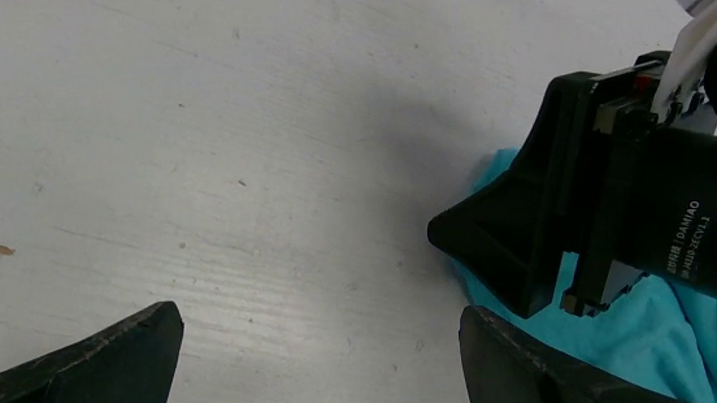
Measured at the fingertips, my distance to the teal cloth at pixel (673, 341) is 27.6 cm.
